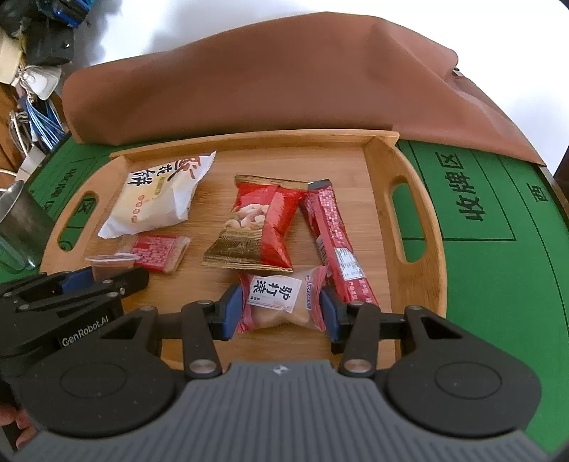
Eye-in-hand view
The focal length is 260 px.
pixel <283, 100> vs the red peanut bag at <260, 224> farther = pixel <283, 100>
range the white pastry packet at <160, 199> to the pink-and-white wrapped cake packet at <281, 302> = 141 mm
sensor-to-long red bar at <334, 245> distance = 185 mm
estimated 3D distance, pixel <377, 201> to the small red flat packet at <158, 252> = 197 mm
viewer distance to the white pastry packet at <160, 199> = 216 mm
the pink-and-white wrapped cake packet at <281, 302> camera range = 157 mm
